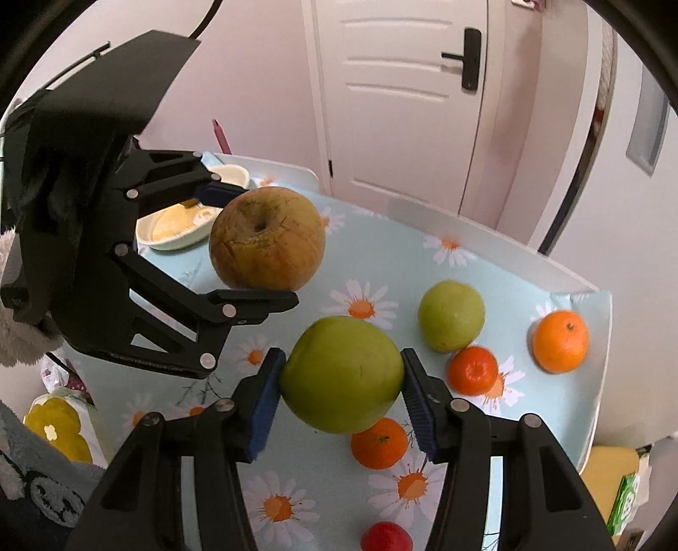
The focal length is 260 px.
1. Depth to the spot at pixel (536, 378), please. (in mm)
170 mm
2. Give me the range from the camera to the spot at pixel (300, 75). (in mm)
916 mm
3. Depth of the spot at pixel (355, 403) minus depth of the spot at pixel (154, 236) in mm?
-230 mm
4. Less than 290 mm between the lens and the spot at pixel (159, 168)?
yes
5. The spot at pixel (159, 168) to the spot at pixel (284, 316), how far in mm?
161 mm
